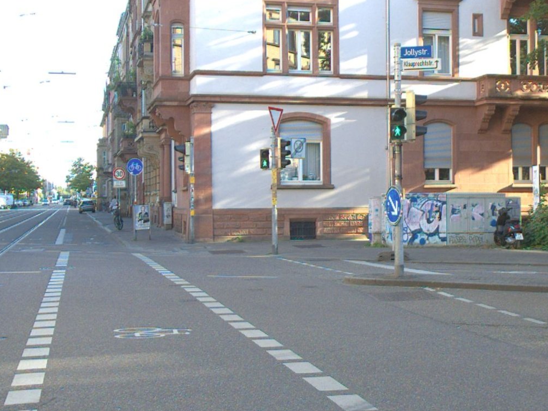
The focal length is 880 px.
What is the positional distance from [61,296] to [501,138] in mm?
22832

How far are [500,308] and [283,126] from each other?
20141 millimetres

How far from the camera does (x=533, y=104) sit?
32.9m

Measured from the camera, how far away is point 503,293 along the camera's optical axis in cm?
1385

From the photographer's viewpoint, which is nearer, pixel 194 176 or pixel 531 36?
pixel 194 176

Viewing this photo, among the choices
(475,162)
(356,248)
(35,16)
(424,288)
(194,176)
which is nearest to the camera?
(424,288)

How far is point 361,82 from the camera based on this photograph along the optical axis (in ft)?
105

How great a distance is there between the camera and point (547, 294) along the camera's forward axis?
13.7 m

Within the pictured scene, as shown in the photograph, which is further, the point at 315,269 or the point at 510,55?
the point at 510,55

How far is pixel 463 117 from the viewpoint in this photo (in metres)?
32.7

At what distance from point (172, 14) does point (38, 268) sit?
1459cm

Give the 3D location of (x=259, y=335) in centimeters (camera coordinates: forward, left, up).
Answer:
(991, 16, -138)

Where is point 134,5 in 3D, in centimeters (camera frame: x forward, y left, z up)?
(6369, 996, 1367)

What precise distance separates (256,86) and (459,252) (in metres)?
9.87

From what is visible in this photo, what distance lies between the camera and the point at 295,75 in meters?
31.5

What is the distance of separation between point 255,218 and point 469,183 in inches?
323

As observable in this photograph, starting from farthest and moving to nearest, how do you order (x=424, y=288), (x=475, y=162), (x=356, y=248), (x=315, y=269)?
(x=475, y=162)
(x=356, y=248)
(x=315, y=269)
(x=424, y=288)

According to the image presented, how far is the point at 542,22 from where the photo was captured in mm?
36155

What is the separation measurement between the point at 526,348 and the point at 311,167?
924 inches

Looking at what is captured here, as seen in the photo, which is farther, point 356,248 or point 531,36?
point 531,36

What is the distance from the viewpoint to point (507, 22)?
33.2m

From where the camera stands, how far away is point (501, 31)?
3302 cm

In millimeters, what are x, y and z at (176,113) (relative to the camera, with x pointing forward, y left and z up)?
(32106, 3551, 3170)
